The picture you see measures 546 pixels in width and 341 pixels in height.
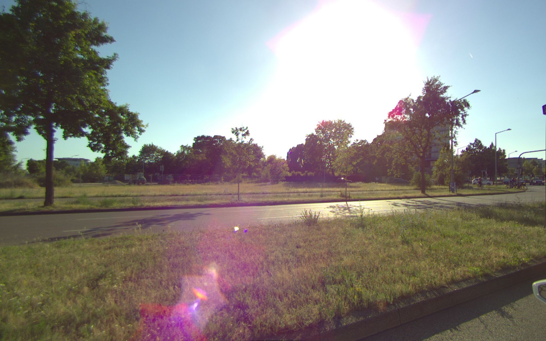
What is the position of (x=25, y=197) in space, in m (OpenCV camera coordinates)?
(-16.34, 1.54, 18.34)

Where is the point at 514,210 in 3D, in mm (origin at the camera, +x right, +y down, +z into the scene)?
(8036, 1240, 9402)

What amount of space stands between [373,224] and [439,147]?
2721cm

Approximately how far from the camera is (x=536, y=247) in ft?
16.7

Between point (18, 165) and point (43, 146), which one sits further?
point (18, 165)

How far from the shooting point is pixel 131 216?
1142 centimetres

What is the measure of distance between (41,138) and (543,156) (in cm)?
2374

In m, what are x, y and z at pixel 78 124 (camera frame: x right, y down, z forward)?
(-9.42, -2.21, 13.40)

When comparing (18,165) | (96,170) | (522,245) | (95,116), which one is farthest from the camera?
(96,170)

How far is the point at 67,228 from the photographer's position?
8338mm

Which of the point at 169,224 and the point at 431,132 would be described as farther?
the point at 431,132

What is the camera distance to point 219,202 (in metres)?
16.7

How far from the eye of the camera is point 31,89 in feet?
42.1

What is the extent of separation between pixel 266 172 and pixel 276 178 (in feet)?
24.8

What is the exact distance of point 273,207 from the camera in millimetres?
15567

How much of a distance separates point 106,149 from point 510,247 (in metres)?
16.7

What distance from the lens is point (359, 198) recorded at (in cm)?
2170

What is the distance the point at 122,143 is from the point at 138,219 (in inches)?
223

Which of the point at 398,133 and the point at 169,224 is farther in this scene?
the point at 398,133

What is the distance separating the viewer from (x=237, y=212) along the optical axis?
41.9ft

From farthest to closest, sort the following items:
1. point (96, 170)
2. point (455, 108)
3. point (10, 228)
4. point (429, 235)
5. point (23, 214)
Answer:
1. point (96, 170)
2. point (455, 108)
3. point (23, 214)
4. point (10, 228)
5. point (429, 235)

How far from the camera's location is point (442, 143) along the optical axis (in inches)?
1136

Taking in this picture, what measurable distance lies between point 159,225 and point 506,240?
918 centimetres
